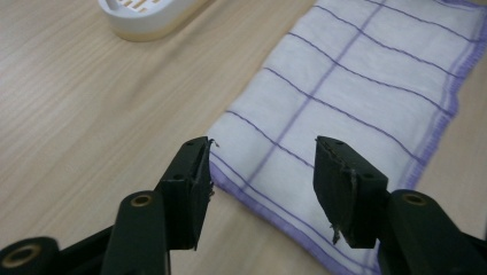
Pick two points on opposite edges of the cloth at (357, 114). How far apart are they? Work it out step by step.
Real span ≈ 14.1 cm
Edge pixels: (262, 68), (433, 152)
Span in pixels = sqrt((433 - 262)^2 + (152 - 68)^2) = 191 px
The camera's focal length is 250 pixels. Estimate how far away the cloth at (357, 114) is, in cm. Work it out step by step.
Depth = focal length * real span / span in pixels = 250 * 14.1 / 191 = 18.5 cm
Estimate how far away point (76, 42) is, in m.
0.216
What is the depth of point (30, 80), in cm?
19.6
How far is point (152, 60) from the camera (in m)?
0.209
